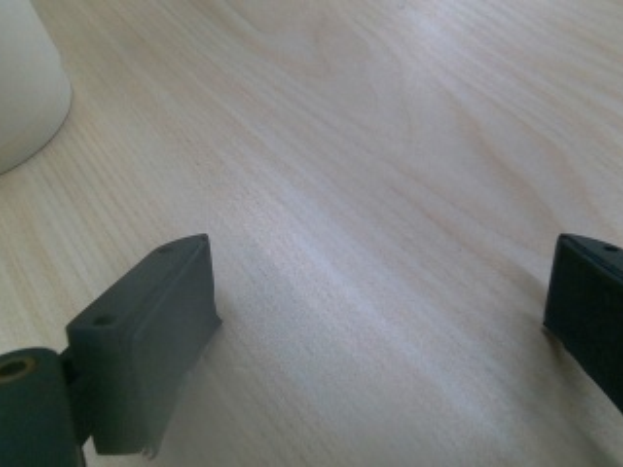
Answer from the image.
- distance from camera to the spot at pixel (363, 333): 3.9 inches
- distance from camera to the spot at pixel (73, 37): 6.4 inches
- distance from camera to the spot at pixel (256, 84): 5.6 inches
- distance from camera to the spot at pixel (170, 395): 2.9 inches
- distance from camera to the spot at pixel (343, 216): 4.6 inches
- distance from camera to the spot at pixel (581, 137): 4.8 inches
